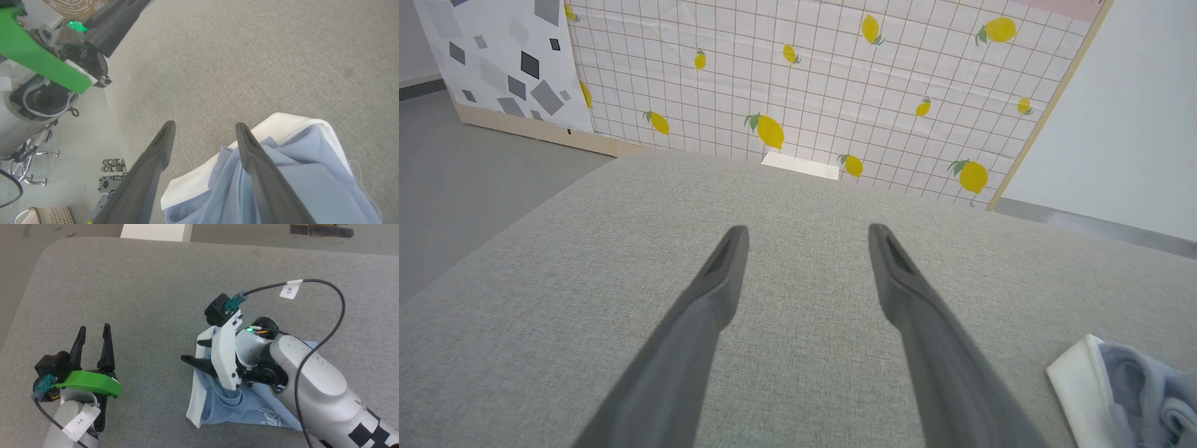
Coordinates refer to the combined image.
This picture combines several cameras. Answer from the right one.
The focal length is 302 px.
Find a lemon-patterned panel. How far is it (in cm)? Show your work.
Location: (836, 74)
Edge pixels: (592, 104), (1048, 104)
Size in the image = 1048 − 592 = 456 px
True size ≈ 126.7 cm
Distance = focal length × true size ÷ size in the image = 302 × 126.7 ÷ 456 = 83.9 cm
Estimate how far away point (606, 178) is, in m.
0.340
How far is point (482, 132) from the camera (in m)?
1.038
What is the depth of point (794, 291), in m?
0.224
